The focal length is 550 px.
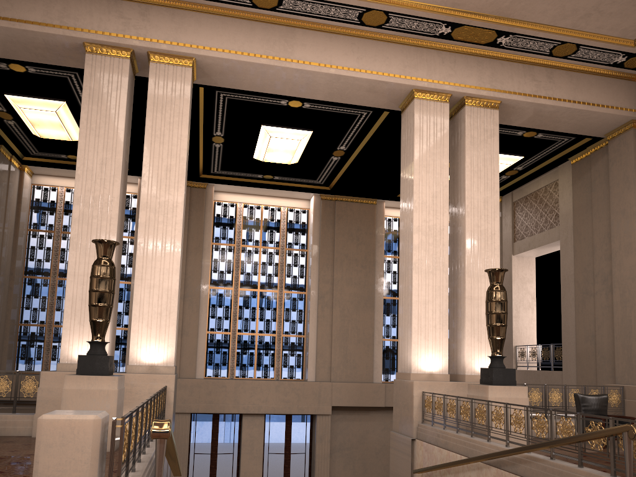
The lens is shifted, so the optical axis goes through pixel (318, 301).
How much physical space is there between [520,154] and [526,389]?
7425 millimetres

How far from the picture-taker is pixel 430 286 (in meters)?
9.89

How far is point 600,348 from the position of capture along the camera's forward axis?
39.1 feet

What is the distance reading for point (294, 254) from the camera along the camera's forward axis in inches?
669

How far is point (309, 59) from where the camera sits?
31.8 feet

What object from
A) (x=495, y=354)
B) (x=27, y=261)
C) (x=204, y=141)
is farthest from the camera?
(x=27, y=261)

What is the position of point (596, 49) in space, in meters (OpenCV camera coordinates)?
(5.24, -4.73, 10.30)

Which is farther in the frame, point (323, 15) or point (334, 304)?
point (334, 304)

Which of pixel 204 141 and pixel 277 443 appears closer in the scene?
pixel 204 141

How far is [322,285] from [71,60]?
8994 millimetres

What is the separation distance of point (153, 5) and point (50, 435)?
8209 mm

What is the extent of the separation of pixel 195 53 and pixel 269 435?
10.4 meters

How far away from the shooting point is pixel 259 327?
54.2 ft

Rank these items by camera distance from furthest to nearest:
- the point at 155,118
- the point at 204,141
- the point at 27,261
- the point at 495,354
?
the point at 27,261, the point at 204,141, the point at 155,118, the point at 495,354

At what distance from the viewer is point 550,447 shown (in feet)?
17.9

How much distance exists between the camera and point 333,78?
9925mm

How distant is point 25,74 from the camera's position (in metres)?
10.4

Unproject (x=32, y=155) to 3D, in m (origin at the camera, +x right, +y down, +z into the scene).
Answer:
(-7.63, -3.90, 14.63)

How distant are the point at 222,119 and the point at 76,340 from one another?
6061 mm

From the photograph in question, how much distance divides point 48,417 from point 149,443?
8.98ft

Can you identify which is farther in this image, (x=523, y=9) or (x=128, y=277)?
(x=128, y=277)

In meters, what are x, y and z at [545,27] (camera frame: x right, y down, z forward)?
(4.05, -4.88, 9.76)

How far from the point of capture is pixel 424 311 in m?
9.82
